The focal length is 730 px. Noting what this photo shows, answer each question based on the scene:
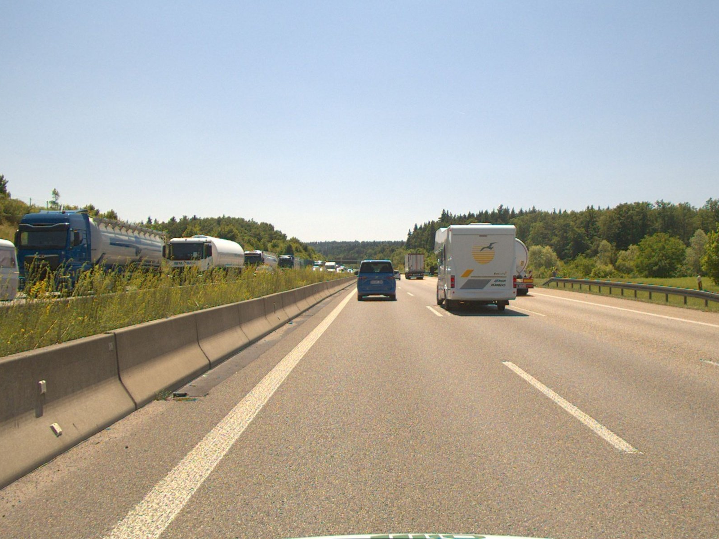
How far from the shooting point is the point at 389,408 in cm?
788

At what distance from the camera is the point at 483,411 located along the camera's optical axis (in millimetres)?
7775

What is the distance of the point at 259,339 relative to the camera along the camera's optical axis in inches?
619

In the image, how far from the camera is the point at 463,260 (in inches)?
934

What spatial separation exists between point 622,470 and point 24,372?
4.69 meters

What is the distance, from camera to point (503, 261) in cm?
2375

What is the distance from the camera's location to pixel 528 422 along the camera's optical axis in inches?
281

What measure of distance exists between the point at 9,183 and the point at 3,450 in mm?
81571

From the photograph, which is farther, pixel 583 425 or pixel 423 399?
pixel 423 399

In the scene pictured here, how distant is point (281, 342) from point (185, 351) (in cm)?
481

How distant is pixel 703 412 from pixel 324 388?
4430mm

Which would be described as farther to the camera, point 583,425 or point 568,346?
point 568,346

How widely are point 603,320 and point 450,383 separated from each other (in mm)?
12898

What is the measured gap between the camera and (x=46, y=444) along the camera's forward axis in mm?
5791

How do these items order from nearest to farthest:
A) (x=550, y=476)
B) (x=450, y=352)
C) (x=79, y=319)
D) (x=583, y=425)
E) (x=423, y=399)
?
(x=550, y=476) → (x=583, y=425) → (x=79, y=319) → (x=423, y=399) → (x=450, y=352)

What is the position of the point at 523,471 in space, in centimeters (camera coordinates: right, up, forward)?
(123, -145, 540)

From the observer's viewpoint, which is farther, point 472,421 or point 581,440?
point 472,421

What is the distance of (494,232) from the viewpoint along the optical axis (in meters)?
23.7

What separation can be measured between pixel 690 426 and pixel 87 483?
542 centimetres

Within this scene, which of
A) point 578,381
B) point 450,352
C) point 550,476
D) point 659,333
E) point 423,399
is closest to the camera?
point 550,476

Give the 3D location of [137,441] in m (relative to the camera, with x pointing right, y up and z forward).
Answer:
(-1.94, -1.43, 6.42)

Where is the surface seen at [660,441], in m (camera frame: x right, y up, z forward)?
(2.65, -1.44, 6.31)

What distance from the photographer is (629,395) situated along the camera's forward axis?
862cm
